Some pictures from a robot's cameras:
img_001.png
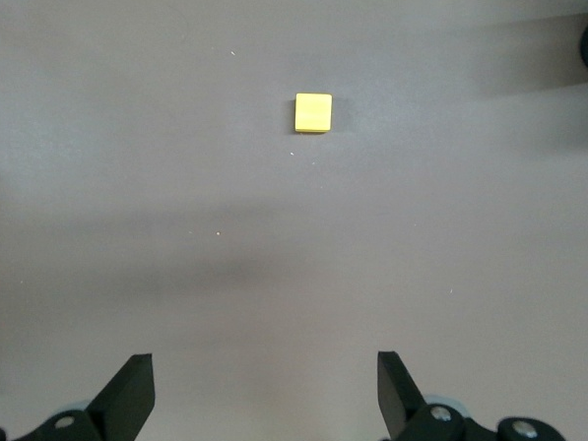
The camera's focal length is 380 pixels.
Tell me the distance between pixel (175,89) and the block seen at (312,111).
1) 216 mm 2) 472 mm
1

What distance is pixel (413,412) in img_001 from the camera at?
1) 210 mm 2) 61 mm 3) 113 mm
3

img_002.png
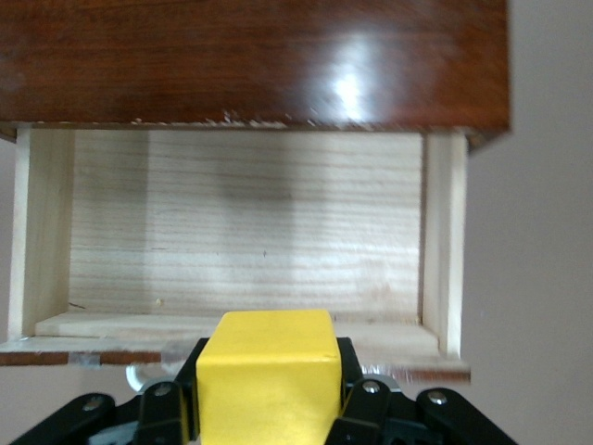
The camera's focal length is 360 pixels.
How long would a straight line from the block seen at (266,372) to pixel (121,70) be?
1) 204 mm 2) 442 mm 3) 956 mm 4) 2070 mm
1

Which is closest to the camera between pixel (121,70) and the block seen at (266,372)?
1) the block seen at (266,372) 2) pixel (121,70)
1

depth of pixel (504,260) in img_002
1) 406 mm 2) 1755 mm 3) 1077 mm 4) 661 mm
1

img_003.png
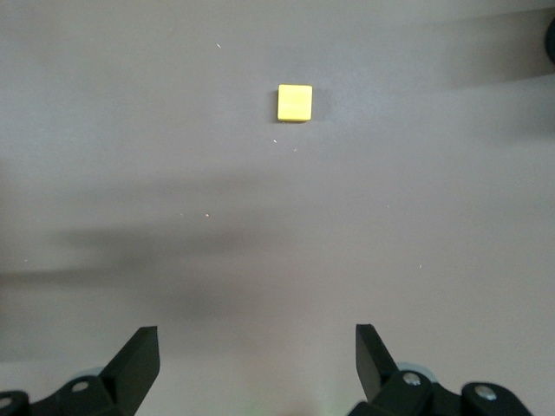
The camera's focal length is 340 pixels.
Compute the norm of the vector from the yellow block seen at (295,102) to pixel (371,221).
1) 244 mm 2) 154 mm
1

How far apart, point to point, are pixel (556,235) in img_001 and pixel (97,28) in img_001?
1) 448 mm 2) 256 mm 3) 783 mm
3

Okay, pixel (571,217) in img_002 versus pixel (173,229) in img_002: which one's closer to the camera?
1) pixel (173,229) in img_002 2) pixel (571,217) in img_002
1

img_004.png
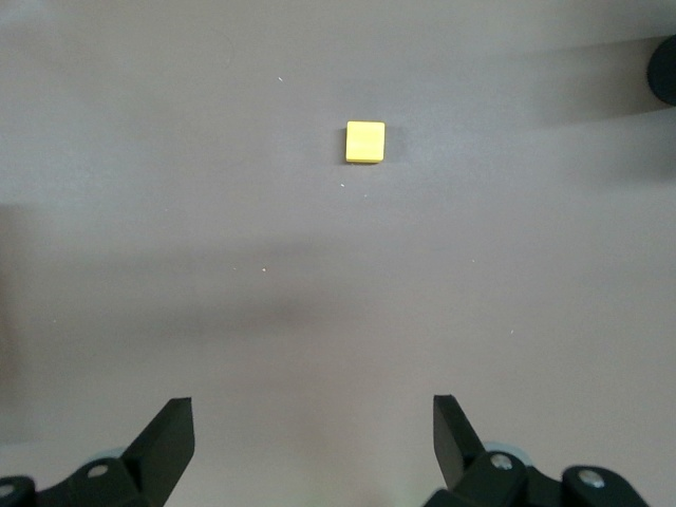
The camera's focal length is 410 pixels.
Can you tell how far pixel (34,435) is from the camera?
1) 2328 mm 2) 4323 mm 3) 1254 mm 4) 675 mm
4

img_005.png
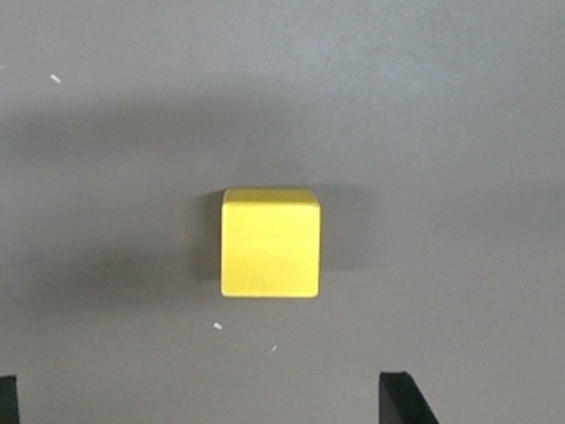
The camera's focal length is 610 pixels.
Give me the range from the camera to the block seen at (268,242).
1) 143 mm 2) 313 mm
2

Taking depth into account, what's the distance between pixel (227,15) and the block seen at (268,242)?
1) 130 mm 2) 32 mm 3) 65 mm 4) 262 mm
1

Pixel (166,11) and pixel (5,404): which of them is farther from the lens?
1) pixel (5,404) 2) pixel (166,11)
2

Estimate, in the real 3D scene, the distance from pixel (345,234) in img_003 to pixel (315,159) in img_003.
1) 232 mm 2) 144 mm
2

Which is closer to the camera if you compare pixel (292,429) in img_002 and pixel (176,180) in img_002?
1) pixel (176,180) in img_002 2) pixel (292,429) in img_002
2

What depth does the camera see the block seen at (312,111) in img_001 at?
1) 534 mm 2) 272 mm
1

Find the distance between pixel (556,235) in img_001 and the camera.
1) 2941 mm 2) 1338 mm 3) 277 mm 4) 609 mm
4

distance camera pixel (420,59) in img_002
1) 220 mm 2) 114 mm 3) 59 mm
1

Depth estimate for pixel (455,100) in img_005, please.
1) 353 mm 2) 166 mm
1

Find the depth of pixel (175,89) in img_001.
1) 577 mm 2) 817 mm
1

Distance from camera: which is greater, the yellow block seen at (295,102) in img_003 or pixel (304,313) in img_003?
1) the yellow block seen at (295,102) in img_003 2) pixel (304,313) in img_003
2

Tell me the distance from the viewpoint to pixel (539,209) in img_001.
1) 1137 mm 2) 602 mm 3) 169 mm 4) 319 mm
2

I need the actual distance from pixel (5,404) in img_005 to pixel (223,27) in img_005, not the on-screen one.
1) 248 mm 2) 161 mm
1

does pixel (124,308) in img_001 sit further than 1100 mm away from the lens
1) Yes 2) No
2

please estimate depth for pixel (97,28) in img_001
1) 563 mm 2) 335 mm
1

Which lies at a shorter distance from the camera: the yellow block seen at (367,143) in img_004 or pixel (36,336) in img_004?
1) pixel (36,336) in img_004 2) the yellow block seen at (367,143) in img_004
2

